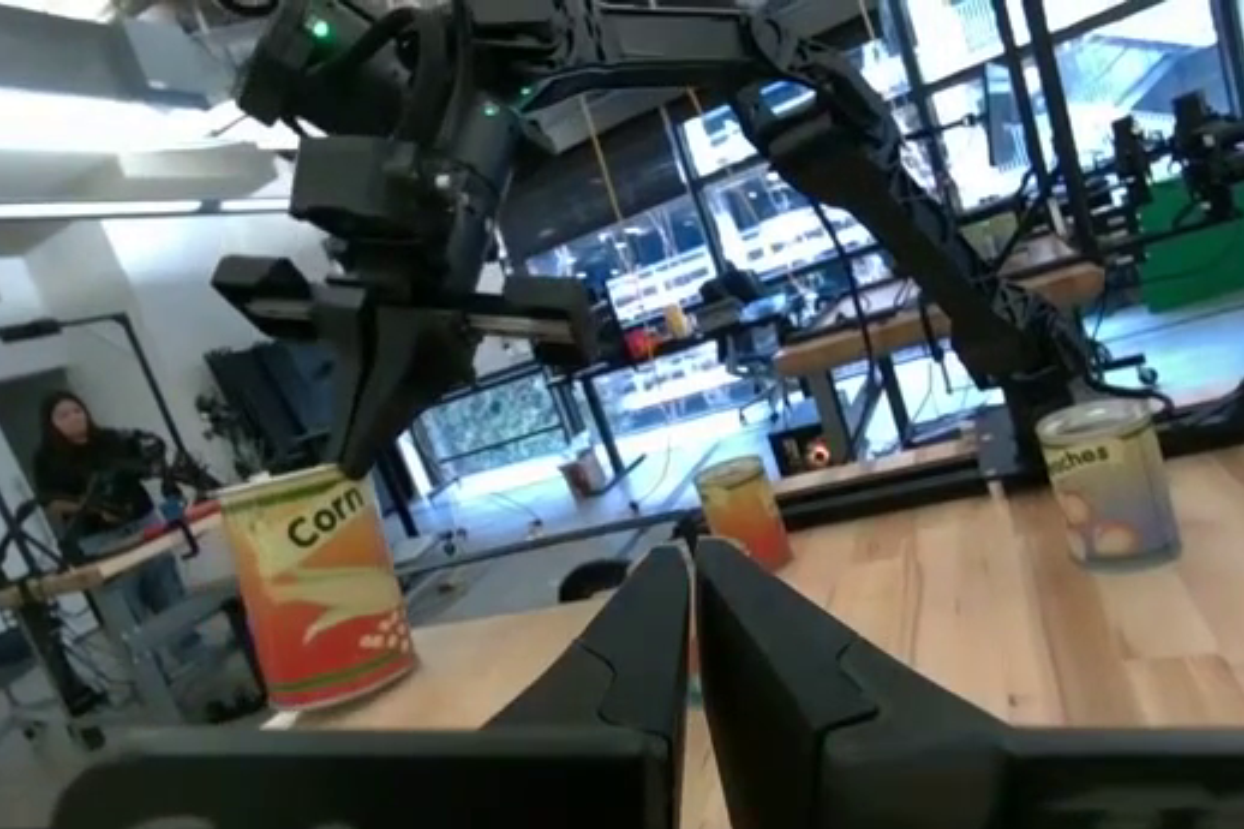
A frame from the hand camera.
**Which direction, right or left in the image, do you nudge the orange can @ [736, 491] to move it farther from the newly placed can @ [303, 517]?**
Right.

**A person faces the camera. To push the newly placed can @ [303, 517] toward the orange can @ [736, 491], which way should they slide it, their left or right?**
Left.

